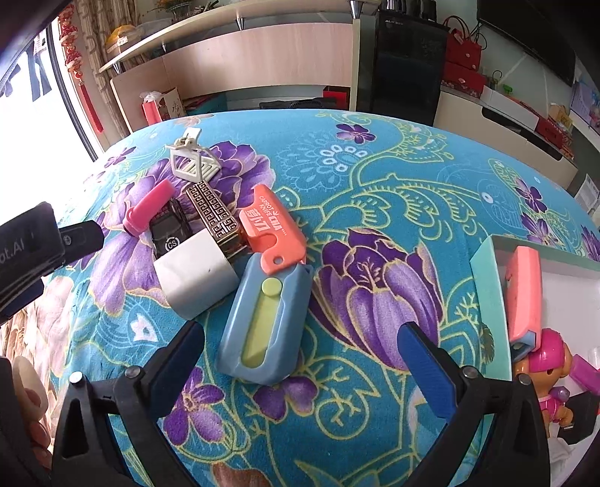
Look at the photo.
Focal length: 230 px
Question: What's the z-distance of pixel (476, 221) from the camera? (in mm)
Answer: 156 millimetres.

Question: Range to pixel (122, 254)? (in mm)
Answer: 156 millimetres.

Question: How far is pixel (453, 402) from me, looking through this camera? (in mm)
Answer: 51 millimetres.

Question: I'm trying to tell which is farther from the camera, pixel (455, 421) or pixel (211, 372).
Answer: Pixel (211, 372).

